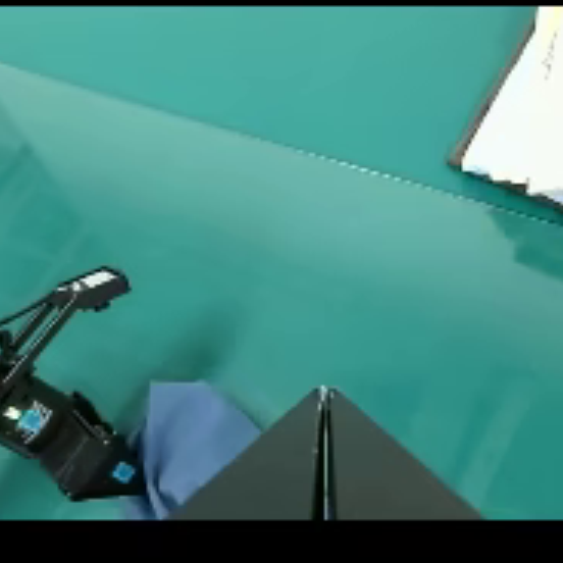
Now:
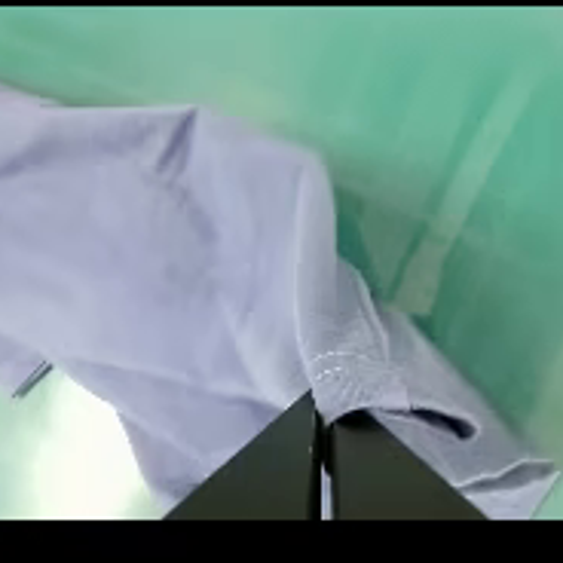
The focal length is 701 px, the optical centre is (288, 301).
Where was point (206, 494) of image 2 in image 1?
on the gripper
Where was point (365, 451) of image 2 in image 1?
on the gripper
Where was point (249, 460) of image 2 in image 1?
on the gripper
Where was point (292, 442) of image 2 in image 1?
on the gripper
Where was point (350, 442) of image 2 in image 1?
on the gripper
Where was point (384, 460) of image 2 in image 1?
on the gripper
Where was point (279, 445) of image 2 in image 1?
on the gripper
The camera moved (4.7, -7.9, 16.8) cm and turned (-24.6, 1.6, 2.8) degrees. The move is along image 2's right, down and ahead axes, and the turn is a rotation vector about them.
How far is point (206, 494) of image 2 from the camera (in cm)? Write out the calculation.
Same point in image 1: it moves with the camera, so can't triangulate
Depth by eye ≈ 11.3 cm
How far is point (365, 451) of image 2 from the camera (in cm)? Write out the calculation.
Same point in image 1: it moves with the camera, so can't triangulate
Depth by eye ≈ 12.9 cm
